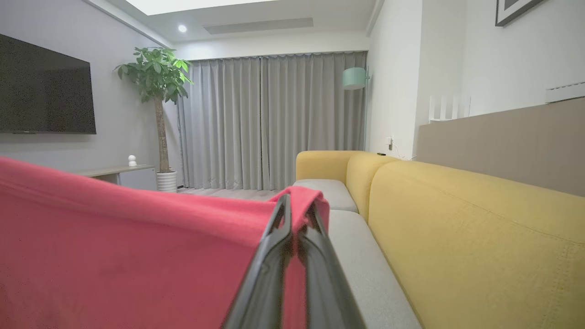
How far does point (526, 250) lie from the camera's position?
1.067 ft

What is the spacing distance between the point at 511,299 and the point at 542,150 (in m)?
0.515

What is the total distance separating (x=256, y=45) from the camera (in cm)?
328.4

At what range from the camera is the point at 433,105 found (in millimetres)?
1361

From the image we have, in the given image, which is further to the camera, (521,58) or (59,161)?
(59,161)

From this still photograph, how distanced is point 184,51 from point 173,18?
652 millimetres

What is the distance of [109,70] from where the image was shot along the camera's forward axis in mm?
2408

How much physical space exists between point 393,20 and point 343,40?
4.349 ft

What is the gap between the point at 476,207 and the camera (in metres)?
0.464

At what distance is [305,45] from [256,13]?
0.800 metres

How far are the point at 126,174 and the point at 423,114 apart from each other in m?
2.708

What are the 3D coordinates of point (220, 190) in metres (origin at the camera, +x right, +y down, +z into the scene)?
(-1.151, 0.122, 3.610)

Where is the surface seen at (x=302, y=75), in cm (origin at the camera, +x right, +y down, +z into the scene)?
(14.5, -158.0, 330.0)

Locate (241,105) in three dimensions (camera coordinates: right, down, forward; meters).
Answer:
(-0.789, -1.184, 3.462)

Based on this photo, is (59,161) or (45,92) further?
(59,161)

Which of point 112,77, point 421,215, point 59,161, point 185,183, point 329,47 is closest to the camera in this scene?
point 421,215

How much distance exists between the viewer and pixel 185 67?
290.0cm

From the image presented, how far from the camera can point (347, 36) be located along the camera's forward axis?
10.224 feet

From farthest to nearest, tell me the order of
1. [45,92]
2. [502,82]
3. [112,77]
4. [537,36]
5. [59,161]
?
[112,77]
[59,161]
[45,92]
[502,82]
[537,36]

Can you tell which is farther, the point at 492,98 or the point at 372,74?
the point at 372,74

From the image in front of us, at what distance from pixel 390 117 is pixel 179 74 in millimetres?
2571

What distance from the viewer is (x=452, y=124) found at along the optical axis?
3.470 ft

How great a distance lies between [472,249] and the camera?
426 millimetres
